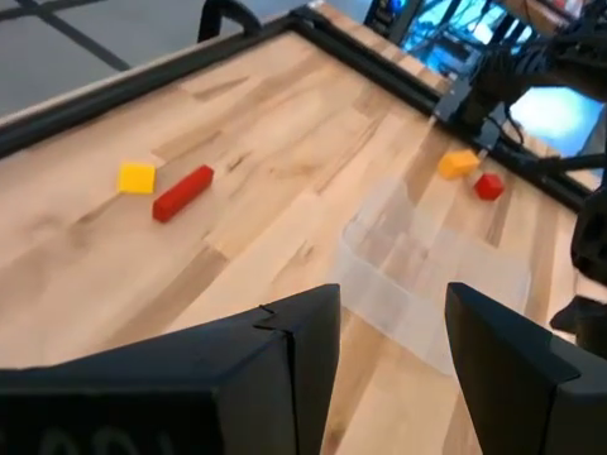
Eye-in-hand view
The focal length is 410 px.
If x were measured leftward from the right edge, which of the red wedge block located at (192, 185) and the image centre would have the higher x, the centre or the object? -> The object
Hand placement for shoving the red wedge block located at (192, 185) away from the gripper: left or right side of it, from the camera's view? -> Right
